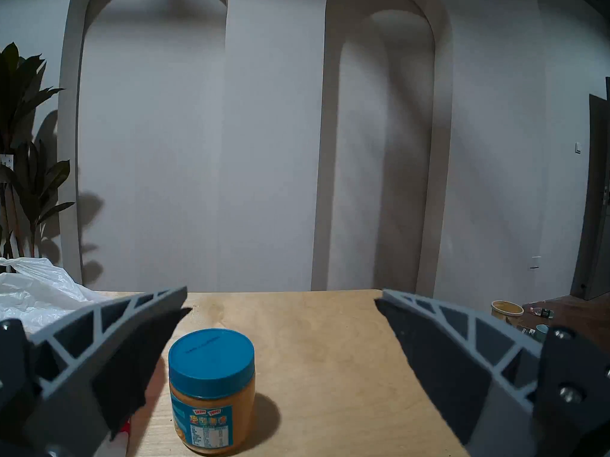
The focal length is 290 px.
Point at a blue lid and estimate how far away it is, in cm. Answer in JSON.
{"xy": [209, 361], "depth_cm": 23.0}
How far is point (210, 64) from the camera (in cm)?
153.1
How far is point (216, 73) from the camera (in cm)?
154.3
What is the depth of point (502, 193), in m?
1.742
